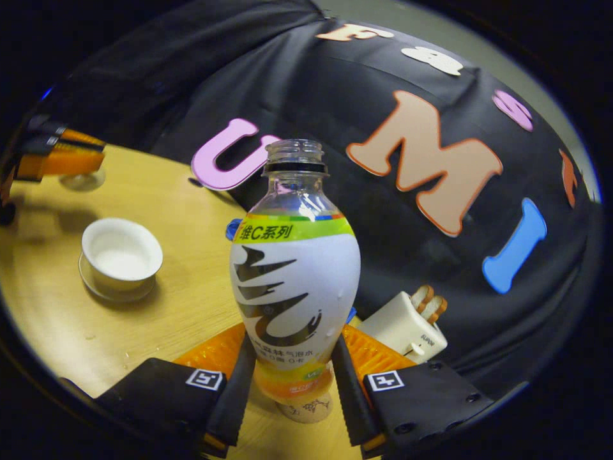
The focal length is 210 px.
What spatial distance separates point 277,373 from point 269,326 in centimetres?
4.8

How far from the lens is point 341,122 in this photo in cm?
52.5

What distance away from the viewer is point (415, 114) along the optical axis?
0.414m

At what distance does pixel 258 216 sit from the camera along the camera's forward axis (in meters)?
0.076

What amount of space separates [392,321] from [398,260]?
0.810 ft

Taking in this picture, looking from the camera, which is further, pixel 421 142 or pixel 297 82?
pixel 297 82

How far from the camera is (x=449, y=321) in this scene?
0.450 m

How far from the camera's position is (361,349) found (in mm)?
91

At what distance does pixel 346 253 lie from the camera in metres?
0.076

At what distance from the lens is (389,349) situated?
3.48 inches

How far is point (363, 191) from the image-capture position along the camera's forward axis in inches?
20.71

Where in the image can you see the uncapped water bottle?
(295,281)

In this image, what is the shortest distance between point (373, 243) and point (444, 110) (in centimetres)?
52.1

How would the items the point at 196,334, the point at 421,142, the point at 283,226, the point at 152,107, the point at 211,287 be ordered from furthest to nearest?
the point at 152,107, the point at 421,142, the point at 211,287, the point at 196,334, the point at 283,226

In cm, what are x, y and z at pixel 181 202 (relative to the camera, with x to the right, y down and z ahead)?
(-32.2, -8.4, 45.7)

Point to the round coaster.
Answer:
(307, 410)

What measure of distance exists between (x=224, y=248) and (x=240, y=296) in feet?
1.264

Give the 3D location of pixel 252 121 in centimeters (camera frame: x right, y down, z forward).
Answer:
(-19.7, -46.2, 65.1)

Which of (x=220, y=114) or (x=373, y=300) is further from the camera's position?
(x=220, y=114)
